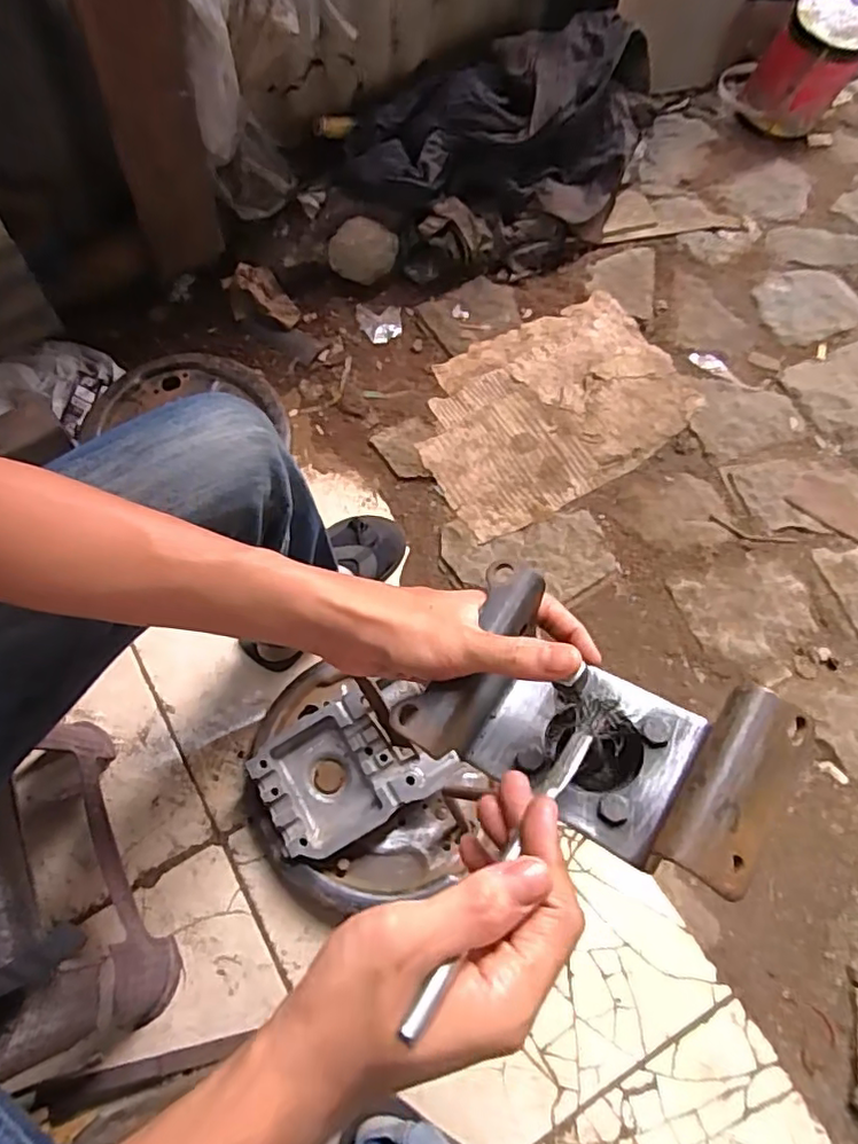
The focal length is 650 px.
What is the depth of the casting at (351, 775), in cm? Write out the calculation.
Edge pixels: (283, 852), (467, 765)
Real size ≈ 23.0 cm
Apparent size = √((467 - 283)² + (852 - 765)²) = 204 px
Distance = focal length · real size / apparent size = 650 · 23.0 / 204 = 73.3 cm
